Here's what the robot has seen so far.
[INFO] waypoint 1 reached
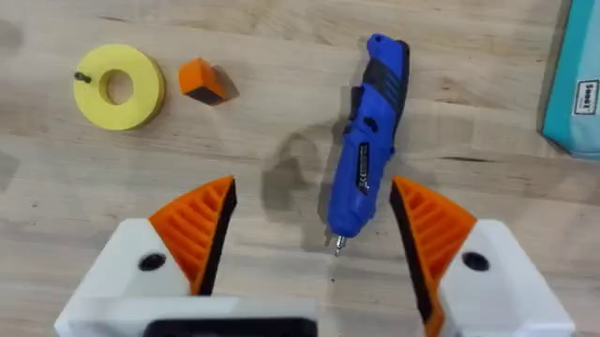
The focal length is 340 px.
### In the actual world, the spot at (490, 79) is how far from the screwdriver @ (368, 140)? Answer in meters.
Roughly 0.161 m

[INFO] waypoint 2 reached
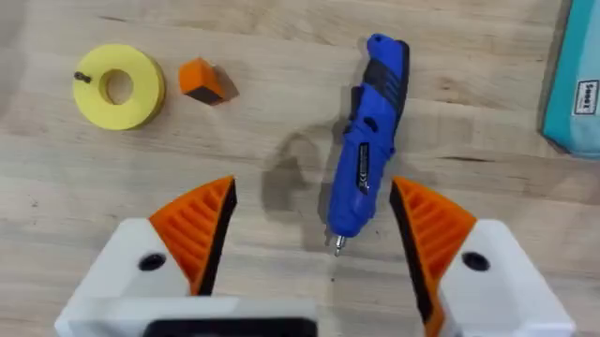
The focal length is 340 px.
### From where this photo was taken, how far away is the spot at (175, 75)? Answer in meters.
Roughly 0.368 m

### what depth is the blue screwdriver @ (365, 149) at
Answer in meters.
Roughly 0.330 m

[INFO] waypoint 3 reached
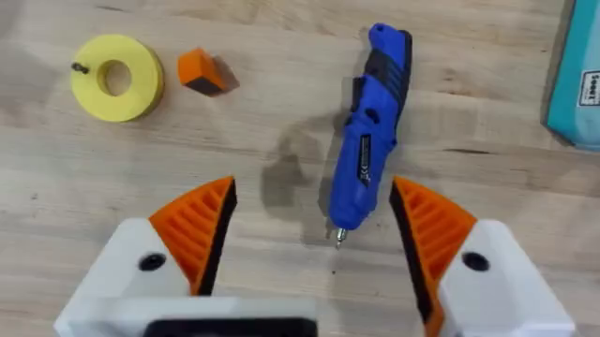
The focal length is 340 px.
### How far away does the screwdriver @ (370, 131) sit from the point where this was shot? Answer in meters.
Roughly 0.327 m

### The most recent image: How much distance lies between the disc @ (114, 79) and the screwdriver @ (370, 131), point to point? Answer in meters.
Roughly 0.272 m

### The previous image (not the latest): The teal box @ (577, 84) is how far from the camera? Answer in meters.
Roughly 0.338 m

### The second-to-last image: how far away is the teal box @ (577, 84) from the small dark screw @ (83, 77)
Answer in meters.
Roughly 0.491 m

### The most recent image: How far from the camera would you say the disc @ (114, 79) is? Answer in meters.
Roughly 0.361 m

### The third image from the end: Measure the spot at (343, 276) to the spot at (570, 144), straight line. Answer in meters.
Roughly 0.272 m

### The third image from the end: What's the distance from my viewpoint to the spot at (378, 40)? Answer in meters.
Roughly 0.338 m

